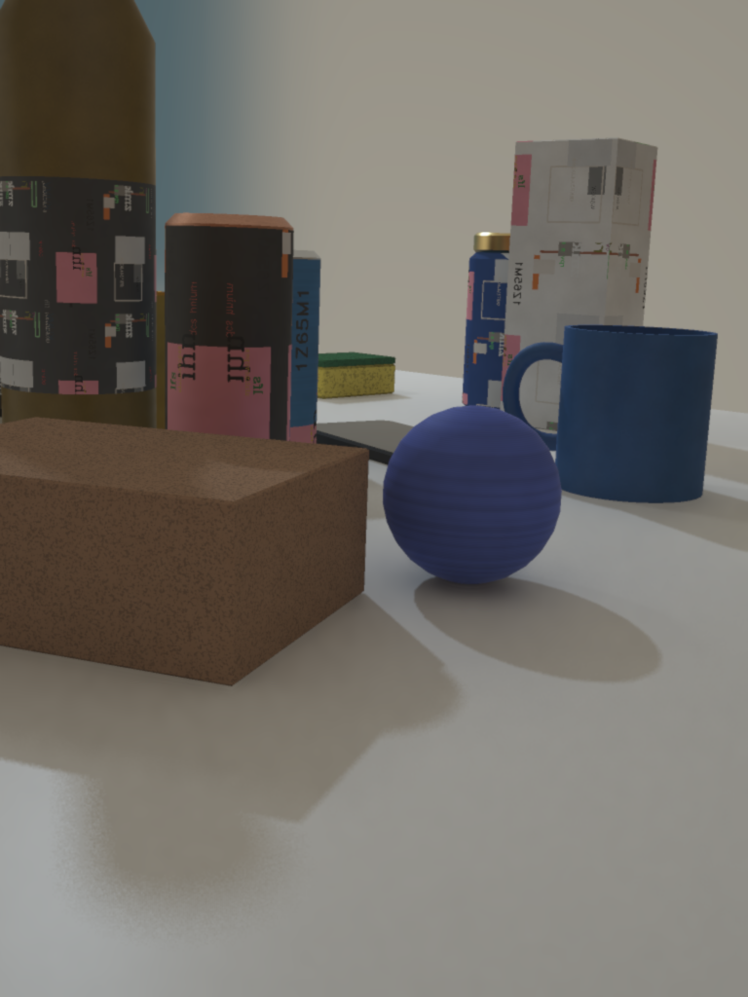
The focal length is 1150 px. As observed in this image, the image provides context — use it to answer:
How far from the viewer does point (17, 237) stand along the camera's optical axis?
62.0cm

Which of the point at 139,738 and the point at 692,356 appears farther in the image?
the point at 692,356

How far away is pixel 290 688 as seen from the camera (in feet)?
1.059

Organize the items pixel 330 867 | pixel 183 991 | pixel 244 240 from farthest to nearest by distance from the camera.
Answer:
pixel 244 240 → pixel 330 867 → pixel 183 991

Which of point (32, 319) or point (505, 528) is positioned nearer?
point (505, 528)

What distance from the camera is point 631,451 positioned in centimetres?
59.1

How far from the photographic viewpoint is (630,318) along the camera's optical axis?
837mm

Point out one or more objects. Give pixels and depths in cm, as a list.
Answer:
- mug (627, 410): 58.7 cm
- ball (471, 495): 39.9 cm

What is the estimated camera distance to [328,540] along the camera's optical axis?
379 millimetres

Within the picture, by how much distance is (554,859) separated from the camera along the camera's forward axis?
0.235m

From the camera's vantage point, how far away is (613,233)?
79.5cm

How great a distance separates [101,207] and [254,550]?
35.5 cm

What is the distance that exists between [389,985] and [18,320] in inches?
20.16

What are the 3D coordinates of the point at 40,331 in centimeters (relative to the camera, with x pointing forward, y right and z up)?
(62.5, -18.1, 9.1)

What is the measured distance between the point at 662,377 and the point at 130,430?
11.24 inches

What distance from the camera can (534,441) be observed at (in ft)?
1.360

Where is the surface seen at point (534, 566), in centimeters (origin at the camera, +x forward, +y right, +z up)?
(46.3, 6.4, -2.7)

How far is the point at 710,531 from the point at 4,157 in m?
0.415
